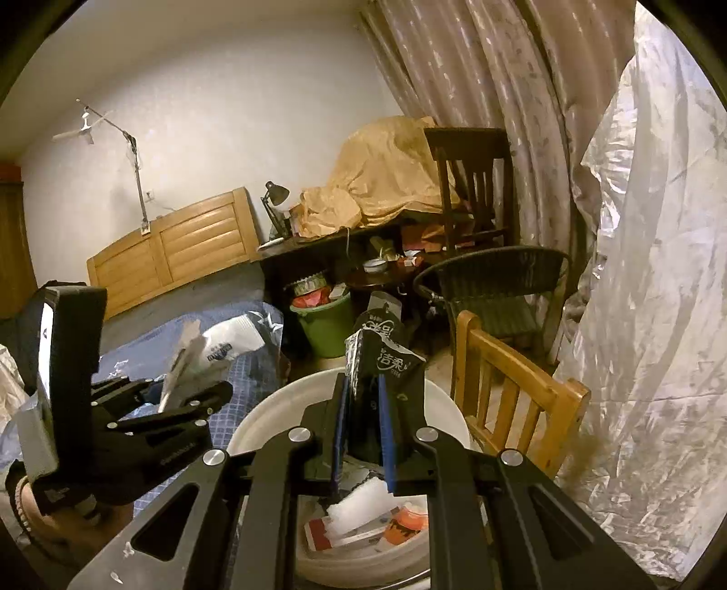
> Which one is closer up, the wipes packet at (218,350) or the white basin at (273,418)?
the wipes packet
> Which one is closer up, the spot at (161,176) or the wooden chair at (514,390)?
the wooden chair at (514,390)
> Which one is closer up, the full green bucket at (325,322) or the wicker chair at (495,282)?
the wicker chair
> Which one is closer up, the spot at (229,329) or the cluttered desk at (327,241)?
the spot at (229,329)
